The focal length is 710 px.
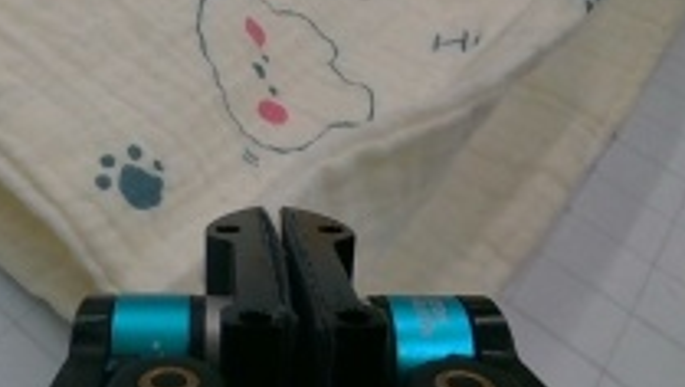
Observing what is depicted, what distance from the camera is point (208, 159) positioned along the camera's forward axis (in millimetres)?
162

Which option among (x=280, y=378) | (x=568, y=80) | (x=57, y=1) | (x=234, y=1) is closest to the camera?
(x=280, y=378)

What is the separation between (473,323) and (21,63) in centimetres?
11.7

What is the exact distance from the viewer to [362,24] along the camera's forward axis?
21.8cm

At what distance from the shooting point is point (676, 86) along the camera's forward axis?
255mm

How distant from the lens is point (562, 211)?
197 millimetres

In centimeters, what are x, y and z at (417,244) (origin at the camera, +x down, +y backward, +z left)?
(1.2, -17.3, -1.7)

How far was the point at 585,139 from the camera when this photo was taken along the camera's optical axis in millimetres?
221

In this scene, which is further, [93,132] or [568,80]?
[568,80]

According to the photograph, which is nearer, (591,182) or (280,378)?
(280,378)

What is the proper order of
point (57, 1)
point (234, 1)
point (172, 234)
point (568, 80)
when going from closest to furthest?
point (172, 234) → point (57, 1) → point (234, 1) → point (568, 80)

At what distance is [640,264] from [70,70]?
0.482 ft

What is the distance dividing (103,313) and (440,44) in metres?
0.16

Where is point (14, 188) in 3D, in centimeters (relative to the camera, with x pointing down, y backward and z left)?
(-0.1, -13.1, 6.4)

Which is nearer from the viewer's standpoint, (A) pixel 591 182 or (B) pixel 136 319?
(B) pixel 136 319

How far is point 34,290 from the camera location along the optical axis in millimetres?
131

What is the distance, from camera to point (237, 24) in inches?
7.69

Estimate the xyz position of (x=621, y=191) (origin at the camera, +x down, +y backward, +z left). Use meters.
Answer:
(0.000, -0.209, -0.073)

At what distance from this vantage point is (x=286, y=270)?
0.312 feet

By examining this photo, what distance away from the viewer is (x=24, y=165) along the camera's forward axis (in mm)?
135

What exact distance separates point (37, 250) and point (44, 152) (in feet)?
0.07

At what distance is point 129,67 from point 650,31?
0.625ft
